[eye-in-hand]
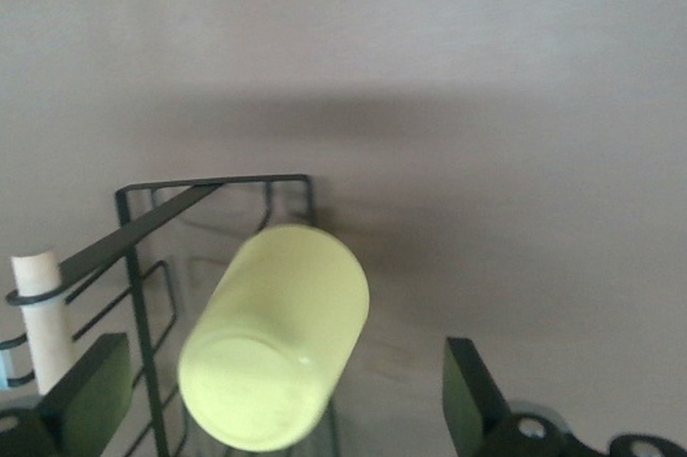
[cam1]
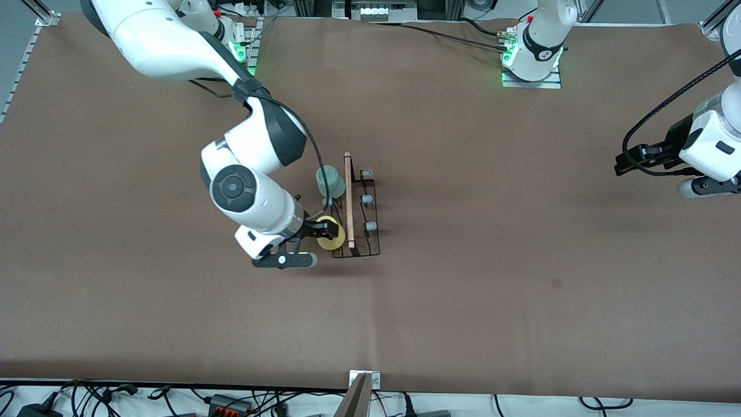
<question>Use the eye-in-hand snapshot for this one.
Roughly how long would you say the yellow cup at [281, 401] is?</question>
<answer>10.4 cm.</answer>
